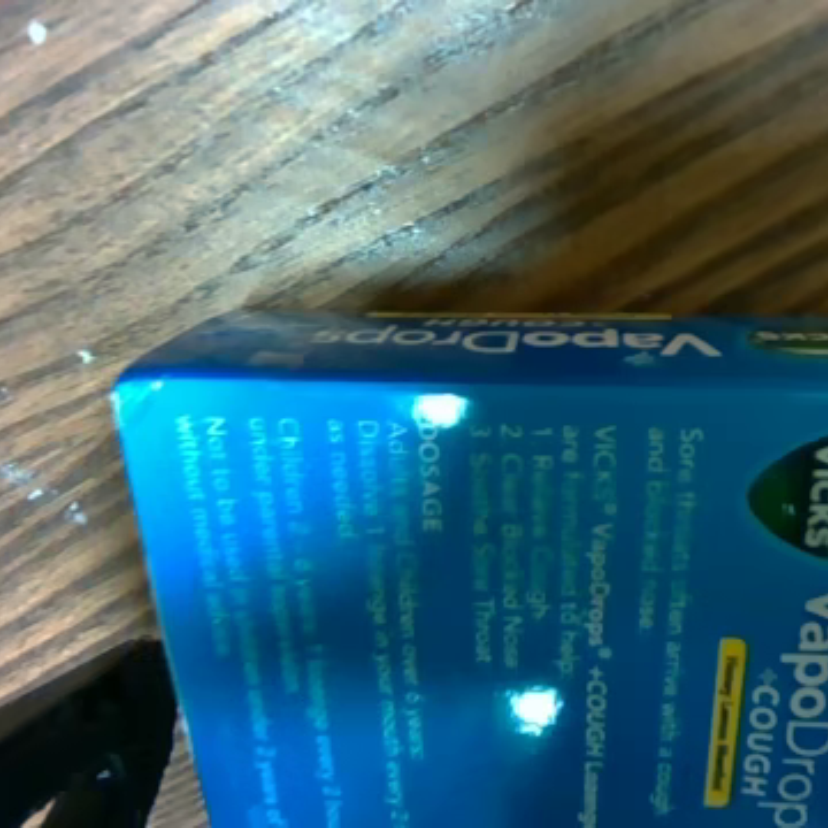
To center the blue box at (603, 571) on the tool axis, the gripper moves 0.7 cm to the right and 3.4 cm up.
